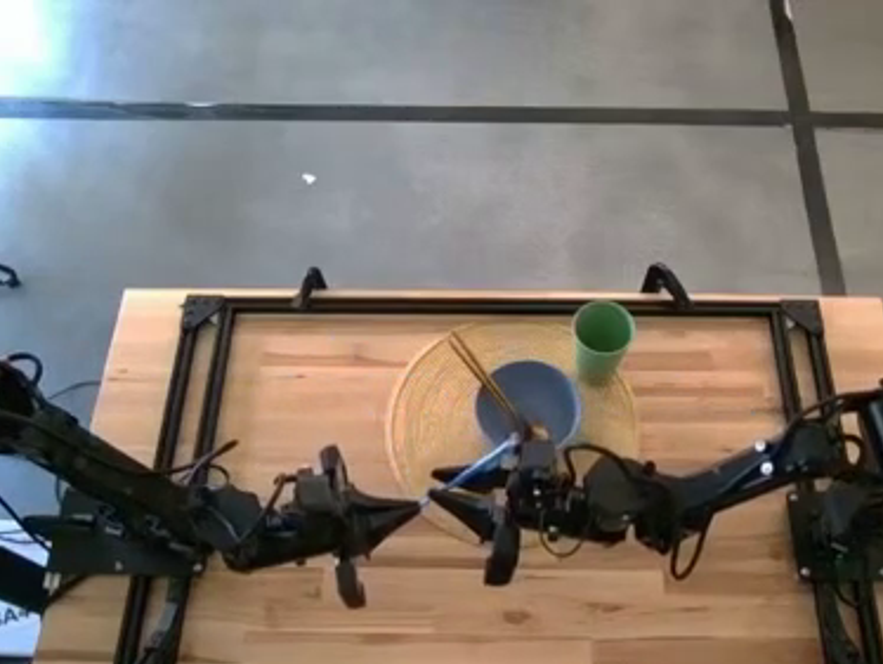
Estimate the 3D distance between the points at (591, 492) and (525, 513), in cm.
7.9
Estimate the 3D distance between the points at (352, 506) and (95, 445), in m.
0.263
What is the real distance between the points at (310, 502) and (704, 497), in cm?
40.0
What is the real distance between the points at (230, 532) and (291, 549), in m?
0.090
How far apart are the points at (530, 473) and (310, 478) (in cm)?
22.6
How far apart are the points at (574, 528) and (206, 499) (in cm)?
37.6
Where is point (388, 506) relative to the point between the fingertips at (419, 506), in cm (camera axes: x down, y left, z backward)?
-0.1, 3.3, 0.9
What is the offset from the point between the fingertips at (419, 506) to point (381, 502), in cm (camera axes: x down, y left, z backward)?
-0.6, 4.1, 0.8
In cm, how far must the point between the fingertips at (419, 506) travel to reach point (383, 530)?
4.7
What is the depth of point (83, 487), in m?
0.830
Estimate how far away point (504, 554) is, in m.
0.732
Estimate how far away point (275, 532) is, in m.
0.802
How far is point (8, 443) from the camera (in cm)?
69.2
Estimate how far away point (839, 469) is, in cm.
68.6
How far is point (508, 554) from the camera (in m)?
0.732
